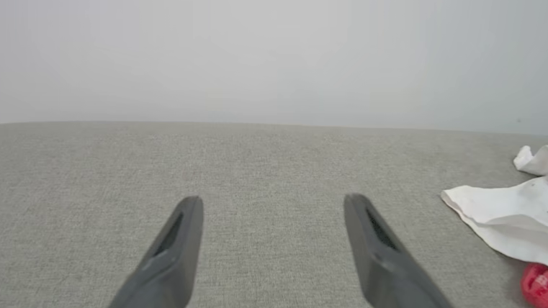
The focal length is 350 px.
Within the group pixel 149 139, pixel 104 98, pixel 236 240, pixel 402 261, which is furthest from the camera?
pixel 104 98

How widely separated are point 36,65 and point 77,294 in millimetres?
401

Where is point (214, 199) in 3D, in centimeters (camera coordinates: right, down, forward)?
(-5.0, 3.8, 29.7)

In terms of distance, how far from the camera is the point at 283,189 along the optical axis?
31.5 centimetres

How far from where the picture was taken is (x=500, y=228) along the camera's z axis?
275mm

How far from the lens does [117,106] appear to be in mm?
532

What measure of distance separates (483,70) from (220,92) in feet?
1.438

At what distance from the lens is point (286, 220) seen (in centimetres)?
28.0

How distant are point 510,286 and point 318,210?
143 millimetres

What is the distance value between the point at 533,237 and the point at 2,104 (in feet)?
2.115

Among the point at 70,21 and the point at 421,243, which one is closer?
the point at 421,243

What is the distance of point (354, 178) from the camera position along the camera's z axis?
33.8 cm

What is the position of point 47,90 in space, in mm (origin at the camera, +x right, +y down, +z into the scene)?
(-323, -91, 505)

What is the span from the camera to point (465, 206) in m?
0.301

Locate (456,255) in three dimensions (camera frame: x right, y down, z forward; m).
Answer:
(0.133, 0.075, 0.260)

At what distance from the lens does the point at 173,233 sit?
0.091 meters

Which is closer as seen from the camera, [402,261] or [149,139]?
[402,261]

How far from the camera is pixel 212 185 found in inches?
12.33

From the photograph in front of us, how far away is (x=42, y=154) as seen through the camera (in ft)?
1.139

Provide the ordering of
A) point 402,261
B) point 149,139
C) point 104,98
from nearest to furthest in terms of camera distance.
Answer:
point 402,261 < point 149,139 < point 104,98

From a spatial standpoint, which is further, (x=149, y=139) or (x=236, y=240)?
(x=149, y=139)

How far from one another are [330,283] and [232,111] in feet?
1.232

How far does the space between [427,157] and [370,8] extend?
252 millimetres
